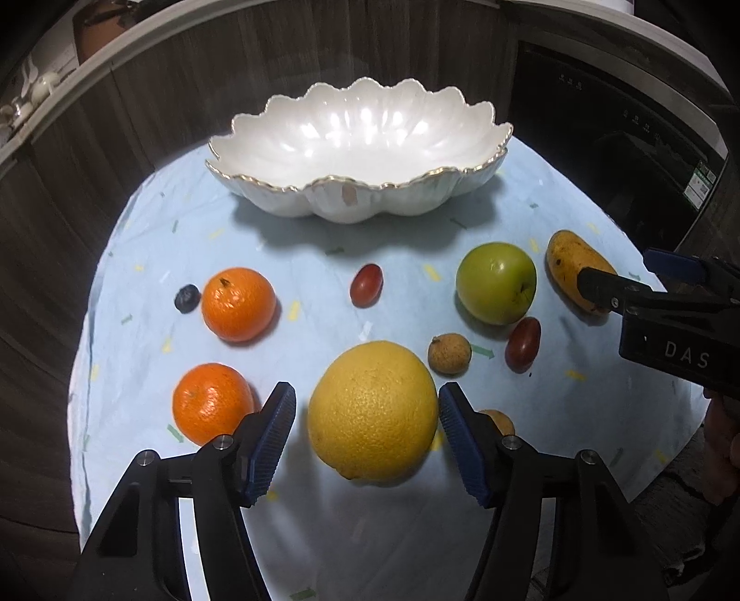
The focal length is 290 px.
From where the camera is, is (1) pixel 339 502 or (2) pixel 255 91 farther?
(2) pixel 255 91

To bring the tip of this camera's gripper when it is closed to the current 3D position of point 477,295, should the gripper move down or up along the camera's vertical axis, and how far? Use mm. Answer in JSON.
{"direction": "up", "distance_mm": 45}

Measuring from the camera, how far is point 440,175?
143 mm

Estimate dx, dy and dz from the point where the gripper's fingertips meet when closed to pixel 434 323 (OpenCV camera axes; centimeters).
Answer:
(4.1, -3.0, 3.4)

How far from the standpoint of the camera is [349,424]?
0.091m

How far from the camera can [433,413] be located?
102mm

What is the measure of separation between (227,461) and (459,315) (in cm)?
14.5

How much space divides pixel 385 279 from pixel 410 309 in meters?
0.028

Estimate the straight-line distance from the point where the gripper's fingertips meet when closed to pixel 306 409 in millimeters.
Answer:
36

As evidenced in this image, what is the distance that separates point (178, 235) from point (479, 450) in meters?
0.292

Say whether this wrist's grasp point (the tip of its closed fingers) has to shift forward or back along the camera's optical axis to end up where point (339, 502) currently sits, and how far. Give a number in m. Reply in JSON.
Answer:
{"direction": "back", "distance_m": 0.018}

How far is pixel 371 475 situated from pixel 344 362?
0.146 ft

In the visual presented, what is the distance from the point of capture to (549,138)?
1.631ft

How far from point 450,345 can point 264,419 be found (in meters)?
0.094

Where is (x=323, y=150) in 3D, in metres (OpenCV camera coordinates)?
(-0.050, -0.191, 0.289)

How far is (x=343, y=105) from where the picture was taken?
292 mm

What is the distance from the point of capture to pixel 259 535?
103mm

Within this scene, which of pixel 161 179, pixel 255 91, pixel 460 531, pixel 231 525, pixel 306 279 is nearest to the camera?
pixel 231 525

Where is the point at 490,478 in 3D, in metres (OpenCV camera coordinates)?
(0.033, 0.044, 0.062)

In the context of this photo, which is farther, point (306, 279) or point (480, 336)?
point (306, 279)

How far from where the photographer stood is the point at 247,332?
152mm

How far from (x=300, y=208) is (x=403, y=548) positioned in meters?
0.205

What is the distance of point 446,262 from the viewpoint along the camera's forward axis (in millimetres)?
190

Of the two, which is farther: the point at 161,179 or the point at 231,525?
the point at 161,179

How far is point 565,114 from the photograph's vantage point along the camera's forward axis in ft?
1.335

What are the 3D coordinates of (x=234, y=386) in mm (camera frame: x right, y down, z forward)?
(-64, 34, 124)

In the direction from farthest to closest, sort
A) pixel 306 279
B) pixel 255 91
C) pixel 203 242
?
1. pixel 255 91
2. pixel 203 242
3. pixel 306 279
